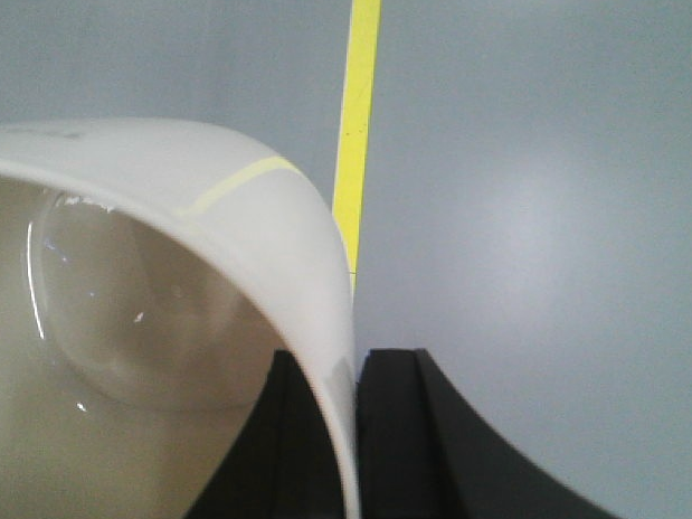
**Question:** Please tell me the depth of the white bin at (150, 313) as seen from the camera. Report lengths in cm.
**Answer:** 17.7 cm

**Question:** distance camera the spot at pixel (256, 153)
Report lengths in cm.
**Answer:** 12.7 cm

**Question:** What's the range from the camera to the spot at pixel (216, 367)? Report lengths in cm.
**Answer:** 17.7 cm

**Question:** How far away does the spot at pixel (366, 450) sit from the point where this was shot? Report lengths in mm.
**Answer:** 84 mm

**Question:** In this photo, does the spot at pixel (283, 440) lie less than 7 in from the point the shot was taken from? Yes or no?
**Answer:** yes

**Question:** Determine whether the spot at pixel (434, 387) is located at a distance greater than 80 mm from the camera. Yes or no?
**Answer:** yes

